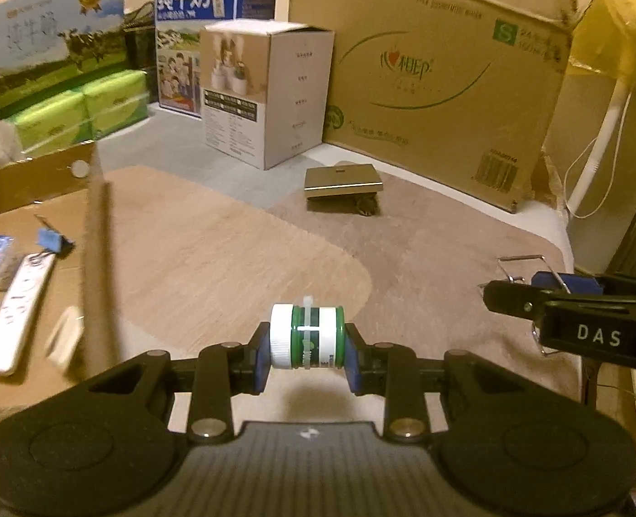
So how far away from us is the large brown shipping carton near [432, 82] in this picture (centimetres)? Depth: 38.6 centimetres.
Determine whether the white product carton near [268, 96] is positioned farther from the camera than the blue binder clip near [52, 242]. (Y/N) Y
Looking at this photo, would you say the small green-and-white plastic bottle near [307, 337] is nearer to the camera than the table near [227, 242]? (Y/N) Y
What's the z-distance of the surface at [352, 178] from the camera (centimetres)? 38.1 centimetres, roughly.
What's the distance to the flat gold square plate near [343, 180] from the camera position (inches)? About 14.9 inches.
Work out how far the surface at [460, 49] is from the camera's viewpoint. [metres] Depth: 0.340 metres.
